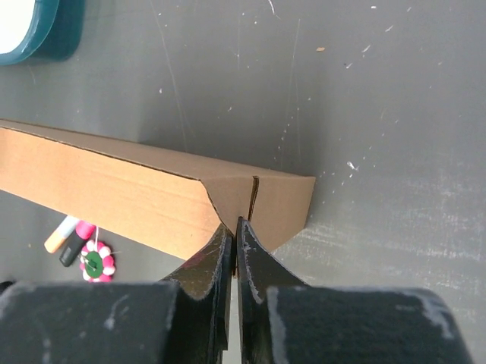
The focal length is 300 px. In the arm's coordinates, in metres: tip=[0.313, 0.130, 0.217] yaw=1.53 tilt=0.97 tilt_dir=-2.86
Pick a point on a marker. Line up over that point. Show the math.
Marker: at (66, 227)
Where the gripper would land: (308, 208)
Gap right in the image ≈ -0.393 m
Gap up in the image ≈ -0.044 m
Image right, in the arm's axes = (cos(yaw), sin(yaw)) = (cos(1.53), sin(1.53)) = (0.041, 0.999)
Image up, in the arm's axes = (-sin(yaw), cos(yaw)) = (-0.999, 0.041)
Move = gap right × image right + gap up × image up = -0.393 × (0.041, 0.999) + (-0.044) × (-0.999, 0.041) = (0.028, -0.394) m
Target = tip + move = (0.313, 0.130) + (0.028, -0.394) = (0.341, -0.264) m
Length of the move = √(0.028² + (-0.394)²) = 0.395 m
Lined up already (within 0.02 m)? 0.395 ≥ 0.02, so no
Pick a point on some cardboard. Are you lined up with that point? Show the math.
Cardboard: at (164, 199)
Where the gripper would land: (308, 208)
Gap right in the image ≈ -0.056 m
Gap up in the image ≈ 0.012 m
Image right, in the arm's axes = (cos(yaw), sin(yaw)) = (cos(1.53), sin(1.53)) = (0.041, 0.999)
Image up, in the arm's axes = (-sin(yaw), cos(yaw)) = (-0.999, 0.041)
Move = gap right × image right + gap up × image up = -0.056 × (0.041, 0.999) + 0.012 × (-0.999, 0.041) = (-0.014, -0.055) m
Target = tip + move = (0.313, 0.130) + (-0.014, -0.055) = (0.299, 0.075) m
Length of the move = √((-0.014)² + (-0.055)²) = 0.057 m
Lined up (within 0.02 m)? 0.057 ≥ 0.02, so no
